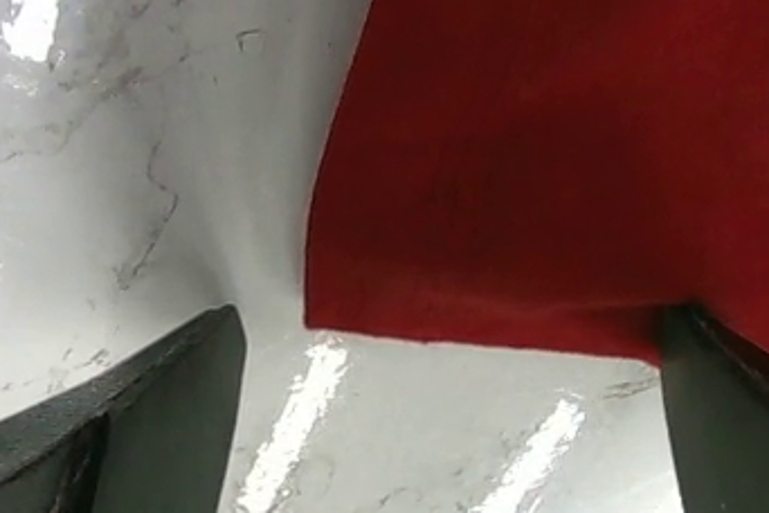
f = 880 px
- Current distance from fingertips to the red fabric at <765, 19>? I need it in cm.
- 7.1 cm
